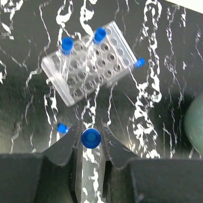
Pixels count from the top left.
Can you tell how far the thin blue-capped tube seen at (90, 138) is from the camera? 0.122 m
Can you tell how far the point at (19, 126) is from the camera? 0.262 m
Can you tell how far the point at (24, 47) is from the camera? 0.273 m
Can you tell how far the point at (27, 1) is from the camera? 0.279 m
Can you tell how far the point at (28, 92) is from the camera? 0.270 m
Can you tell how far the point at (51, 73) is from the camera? 0.283 m
